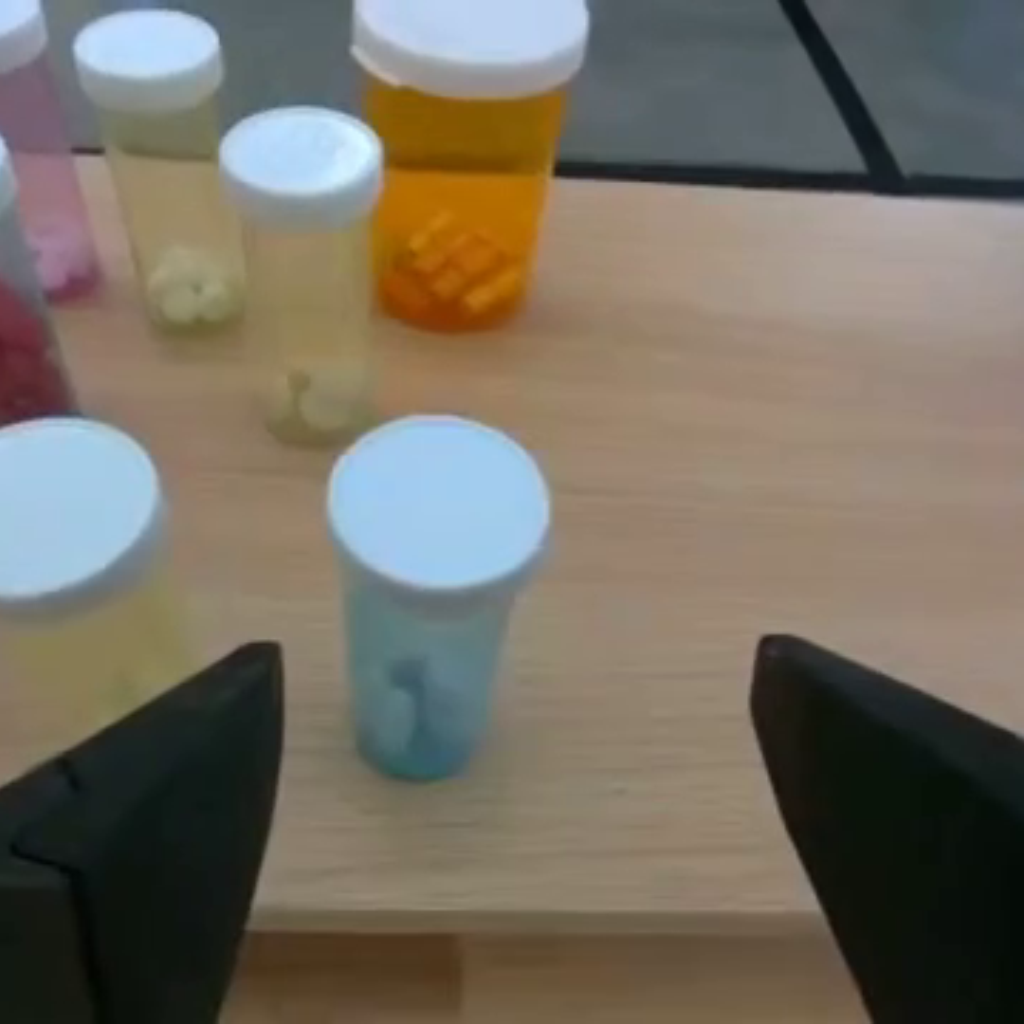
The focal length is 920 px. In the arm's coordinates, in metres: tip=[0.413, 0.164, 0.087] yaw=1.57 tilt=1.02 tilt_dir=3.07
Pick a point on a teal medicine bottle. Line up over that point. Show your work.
Teal medicine bottle: at (433, 598)
Going straight down, the gripper lands at: (464, 825)
Error right in the image ≈ -0.012 m
Error up in the image ≈ 0.004 m
Image right, in the arm's axes = (cos(yaw), sin(yaw)) = (cos(1.57), sin(1.57)) = (0.001, 1.000)
Image up, in the arm's axes = (-sin(yaw), cos(yaw)) = (-1.000, 0.001)
Move = error right · image right + error up · image up = -0.012 · (0.001, 1.000) + 0.004 · (-1.000, 0.001) = (-0.004, -0.012) m
Target = tip + move = (0.413, 0.164) + (-0.004, -0.012) = (0.409, 0.152) m
Distance to move = √((-0.004)² + (-0.012)²) = 0.013 m
Lined up already (within 0.02 m)? 0.013 < 0.02, so yes
